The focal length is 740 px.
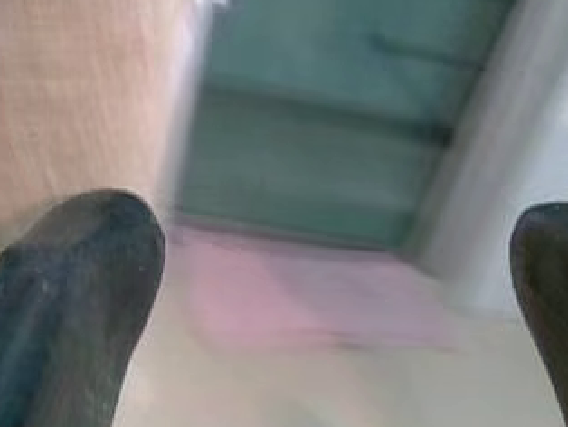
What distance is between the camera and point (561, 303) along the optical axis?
0.287 feet

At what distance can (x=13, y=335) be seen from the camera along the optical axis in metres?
0.063

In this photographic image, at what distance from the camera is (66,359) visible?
6.7 cm

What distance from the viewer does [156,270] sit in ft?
0.333

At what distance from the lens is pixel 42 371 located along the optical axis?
62 millimetres

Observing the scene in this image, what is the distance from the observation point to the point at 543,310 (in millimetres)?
94

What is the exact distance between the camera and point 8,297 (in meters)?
0.067
